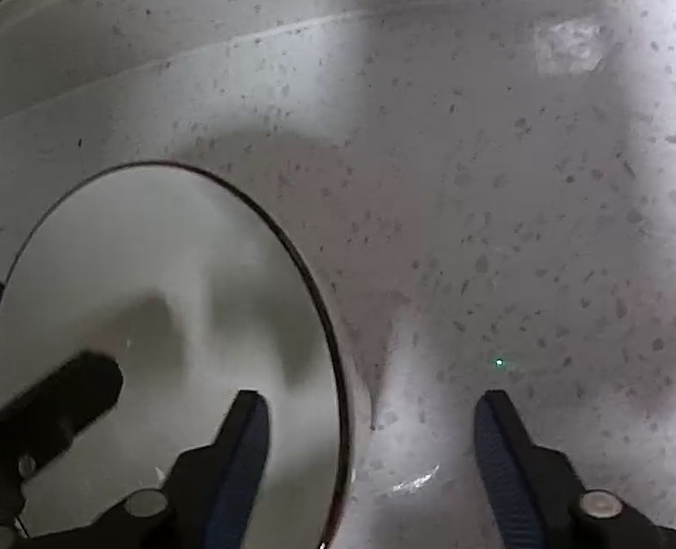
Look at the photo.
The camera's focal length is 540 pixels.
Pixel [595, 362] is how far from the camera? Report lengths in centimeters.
Roughly 12.5 cm from the viewpoint.
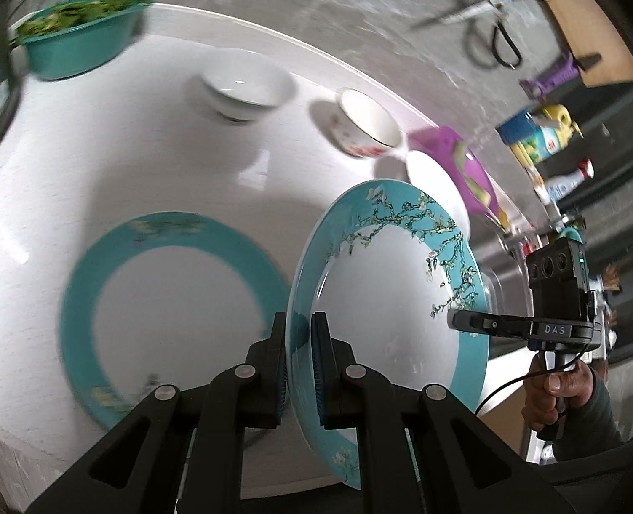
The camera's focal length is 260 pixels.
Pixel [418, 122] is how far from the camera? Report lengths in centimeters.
Roughly 50.1 cm from the viewpoint.
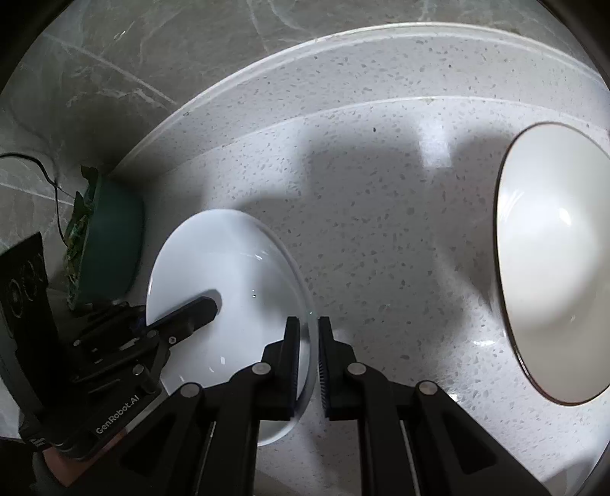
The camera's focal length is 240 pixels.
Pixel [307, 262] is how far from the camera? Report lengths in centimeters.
Roughly 14.5 cm from the viewpoint.
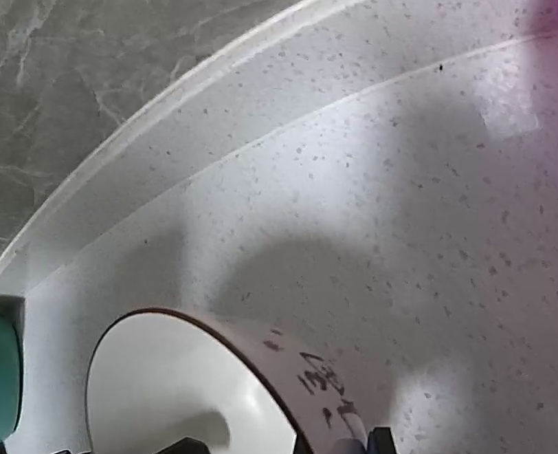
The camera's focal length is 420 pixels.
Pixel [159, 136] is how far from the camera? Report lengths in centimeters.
Roughly 23.5 cm from the viewpoint.
